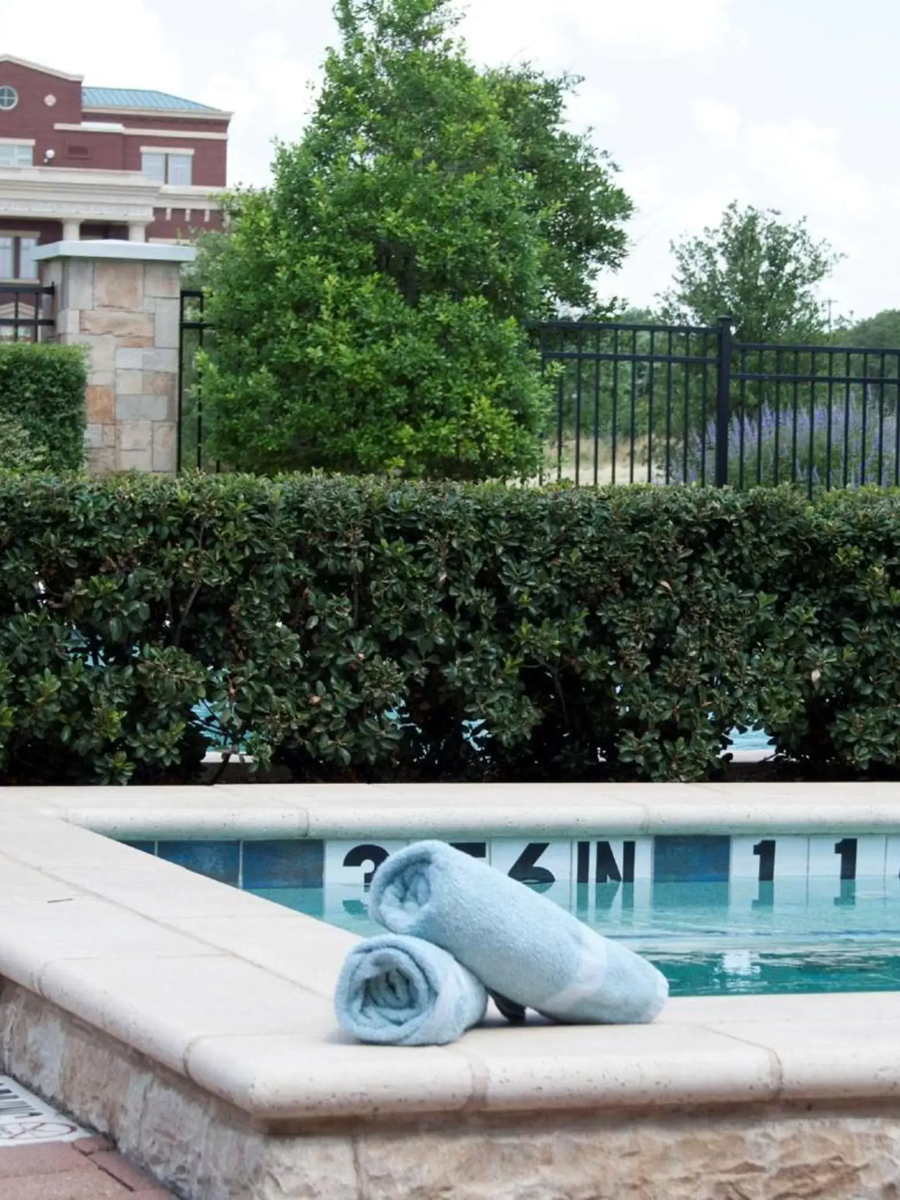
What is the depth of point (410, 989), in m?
3.316
